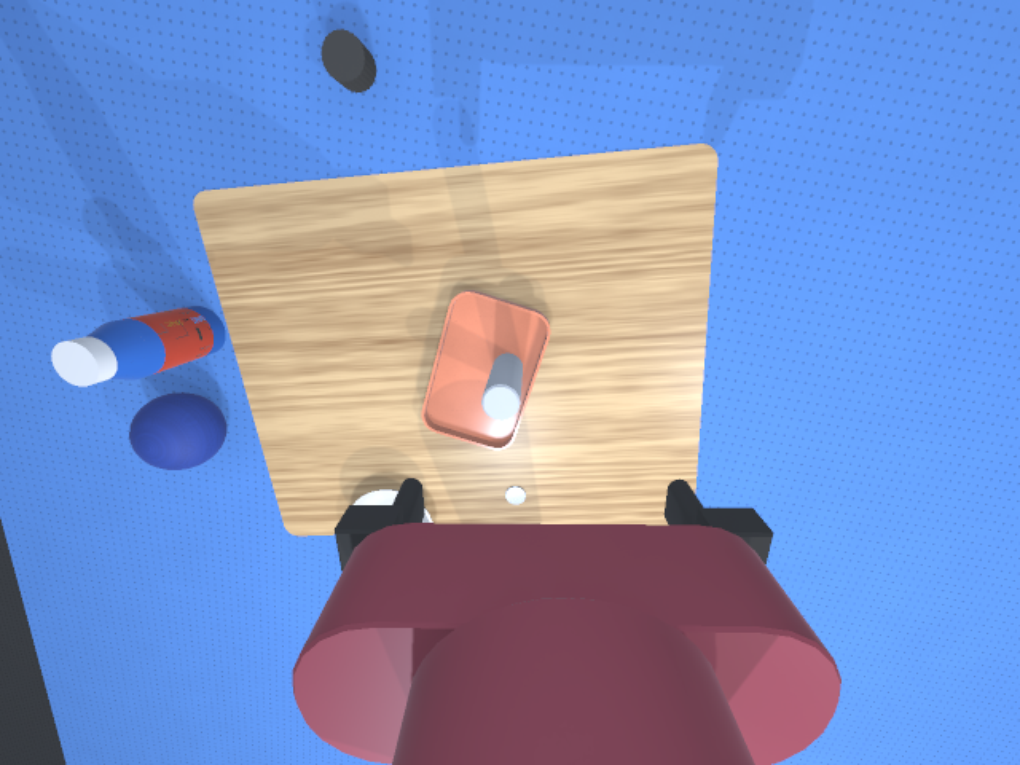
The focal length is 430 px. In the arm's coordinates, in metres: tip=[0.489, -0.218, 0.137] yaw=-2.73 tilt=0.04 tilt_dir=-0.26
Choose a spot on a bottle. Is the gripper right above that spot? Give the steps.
Bottle: pixel (139, 346)
Going straight down, the gripper lands at: (538, 368)
Offset right in the image ≈ -0.277 m
Offset up in the image ≈ 0.036 m
Image right, in the arm's axes = (cos(yaw), sin(yaw)) = (cos(-2.73), sin(-2.73)) = (-0.916, -0.400)
Image up, in the arm's axes = (-sin(yaw), cos(yaw)) = (0.400, -0.916)
Move = offset right · image right + offset up · image up = -0.277 · (-0.916, -0.400) + 0.036 · (0.400, -0.916) = (0.268, 0.078) m
New position = tip + move = (0.489, -0.218) + (0.268, 0.078) = (0.757, -0.140) m
Distance to move = √(0.268² + 0.078²) = 0.279 m
Lined up (within 0.02 m)? 0.279 ≥ 0.02, so no
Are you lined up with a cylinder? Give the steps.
Cylinder: pixel (504, 388)
Going straight down, the gripper lands at: (538, 368)
Offset right in the image ≈ -0.023 m
Offset up in the image ≈ 0.012 m (measured parallel to the ground, though from here the point appears below the landing spot)
Image right, in the arm's axes = (cos(yaw), sin(yaw)) = (cos(-2.73), sin(-2.73)) = (-0.916, -0.400)
Image up, in the arm's axes = (-sin(yaw), cos(yaw)) = (0.400, -0.916)
Move = offset right · image right + offset up · image up = -0.023 · (-0.916, -0.400) + 0.012 · (0.400, -0.916) = (0.026, -0.002) m
New position = tip + move = (0.489, -0.218) + (0.026, -0.002) = (0.515, -0.220) m
Distance to move = √(0.026² + (-0.002)²) = 0.026 m
Lined up (within 0.02 m)? 0.026 ≥ 0.02, so no
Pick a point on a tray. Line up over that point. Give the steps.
Tray: pixel (470, 360)
Going straight down, the gripper lands at: (538, 368)
Offset right in the image ≈ -0.058 m
Offset up in the image ≈ 0.007 m
Image right, in the arm's axes = (cos(yaw), sin(yaw)) = (cos(-2.73), sin(-2.73)) = (-0.916, -0.400)
Image up, in the arm's axes = (-sin(yaw), cos(yaw)) = (0.400, -0.916)
Move = offset right · image right + offset up · image up = -0.058 · (-0.916, -0.400) + 0.007 · (0.400, -0.916) = (0.056, 0.017) m
New position = tip + move = (0.489, -0.218) + (0.056, 0.017) = (0.545, -0.201) m
Distance to move = √(0.056² + 0.017²) = 0.059 m
Lined up before the move (within 0.02 m)? 0.059 ≥ 0.02, so no
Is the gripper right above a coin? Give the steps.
Coin: pixel (515, 494)
Going straight down, the gripper lands at: (538, 368)
Offset right in the image ≈ -0.020 m
Offset up in the image ≈ -0.126 m
Image right, in the arm's axes = (cos(yaw), sin(yaw)) = (cos(-2.73), sin(-2.73)) = (-0.916, -0.400)
Image up, in the arm's axes = (-sin(yaw), cos(yaw)) = (0.400, -0.916)
Move = offset right · image right + offset up · image up = -0.020 · (-0.916, -0.400) + (-0.126) · (0.400, -0.916) = (-0.032, 0.123) m
New position = tip + move = (0.489, -0.218) + (-0.032, 0.123) = (0.457, -0.095) m
Distance to move = √((-0.032)² + 0.123²) = 0.127 m
Lined up (within 0.02 m)? 0.127 ≥ 0.02, so no
